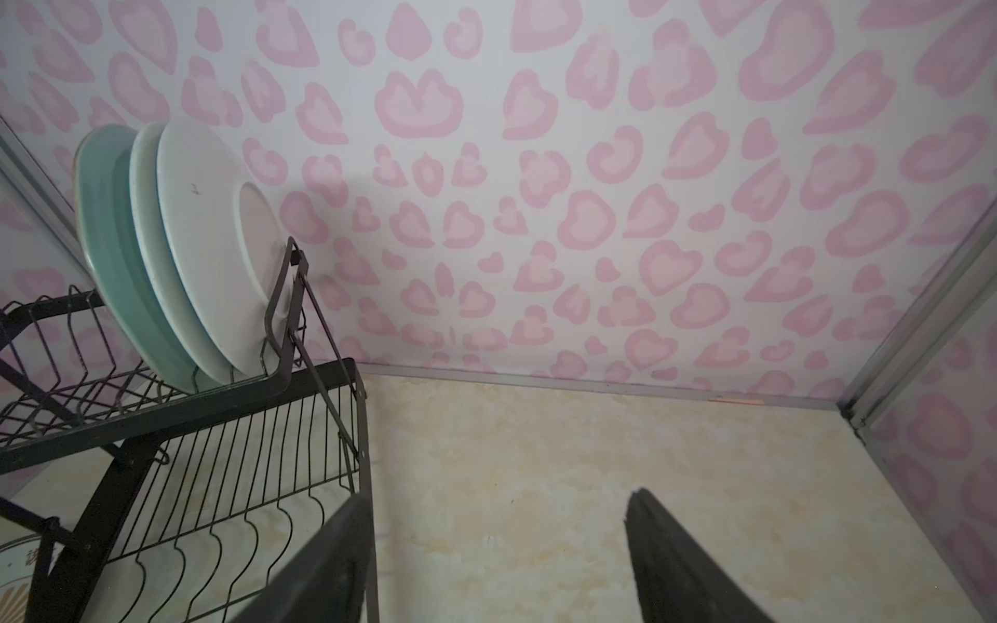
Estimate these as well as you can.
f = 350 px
wrist-cam fingertip alignment to the pale blue-green plate near x=105, y=226: 0.232m to the left, then 0.039m up
approach-axis distance from the jaw tips to the pale blue-green plate near x=105, y=226: 0.140m
